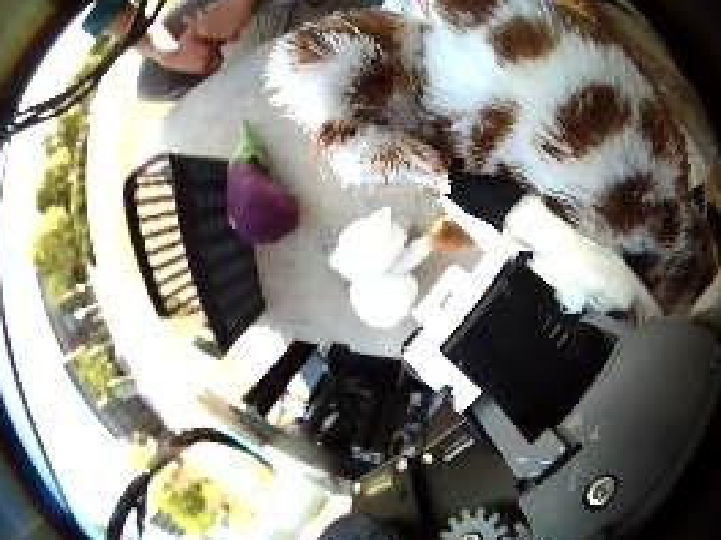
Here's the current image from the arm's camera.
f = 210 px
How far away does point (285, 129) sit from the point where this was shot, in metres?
Approximately 0.265 metres.
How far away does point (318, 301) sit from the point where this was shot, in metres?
Approximately 0.361 metres.
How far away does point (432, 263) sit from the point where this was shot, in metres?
Approximately 0.274 metres.
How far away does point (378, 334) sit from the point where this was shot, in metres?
Approximately 0.351 metres.
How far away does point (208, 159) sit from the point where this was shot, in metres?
Approximately 0.231 metres.
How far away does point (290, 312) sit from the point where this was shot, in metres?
Approximately 0.394 metres.
